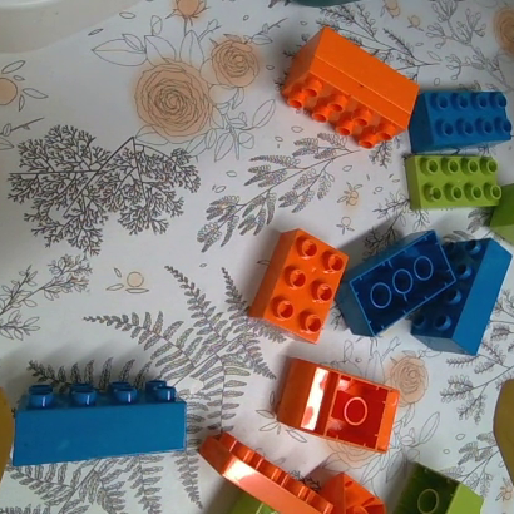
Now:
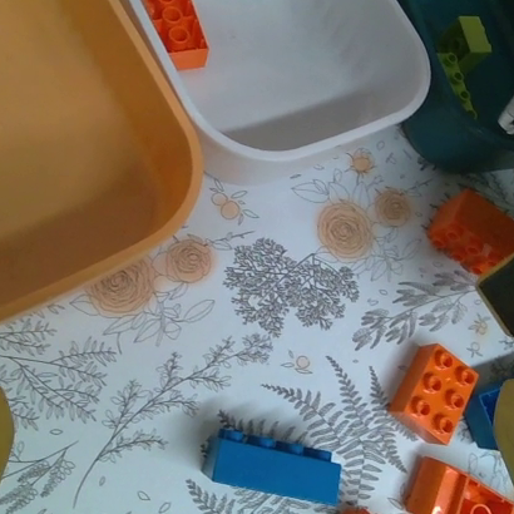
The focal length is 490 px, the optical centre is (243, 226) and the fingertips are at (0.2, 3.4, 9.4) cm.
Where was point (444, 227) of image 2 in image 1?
[300, 81]
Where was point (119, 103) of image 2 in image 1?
out of view
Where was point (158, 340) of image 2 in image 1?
out of view
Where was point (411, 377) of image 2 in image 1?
[272, 274]
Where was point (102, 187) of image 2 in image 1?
out of view
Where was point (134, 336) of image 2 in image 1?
out of view
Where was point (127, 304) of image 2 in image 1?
out of view
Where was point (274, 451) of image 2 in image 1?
[95, 407]
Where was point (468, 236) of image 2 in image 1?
[329, 89]
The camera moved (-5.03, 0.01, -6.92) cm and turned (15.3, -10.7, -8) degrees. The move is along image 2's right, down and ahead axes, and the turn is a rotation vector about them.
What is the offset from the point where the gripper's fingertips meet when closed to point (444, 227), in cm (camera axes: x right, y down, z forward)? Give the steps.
Match in image 1: (300, 81)
Lens distortion: small
With the camera's turn undone = (300, 81) rotated by (-15.3, 10.7, 8) degrees = (403, 228)
Shift in x = 403 - 444 = -41 px
Pixels from centre = 403 - 243 = 160 px
Depth = (focal length · move right - pixels from centre · move ahead) / shift = (490 · (-5.03) - 160 · (-6.92)) / (-41) = (-2464.7 - (-1107.2)) / (-41) = -1357.5 / (-41) = 33.1 cm
Right of the camera = (x - centre x) · depth / focal length = (444 - 243) · 33.1 / 490 = 13.6 cm
Down from the camera = (y - centre y) · depth / focal length = (227 - 226) · 33.1 / 490 = 0.1 cm
From the fingertips = (right, down, depth) - fingertips = (13.6, 0.1, 33.1) - (0.2, 3.4, 9.4) = (13.4, -3.3, 23.7) cm
If I closed now, would that point be between the fingertips? no
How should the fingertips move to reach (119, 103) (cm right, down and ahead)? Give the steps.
Match in image 1: out of view, so can't triangulate
Estimated depth ≈ 30.4 cm
Right of the camera = (x - centre x) · depth / focal length = (119 - 243) · 30.4 / 490 = -7.7 cm
Down from the camera = (y - centre y) · depth / focal length = (103 - 226) · 30.4 / 490 = -7.6 cm
From the fingertips = (right, down, depth) - fingertips = (-7.7, -7.6, 30.4) - (0.2, 3.4, 9.4) = (-7.9, -11.0, 21.0) cm
If I closed now, would that point be between the fingertips? no
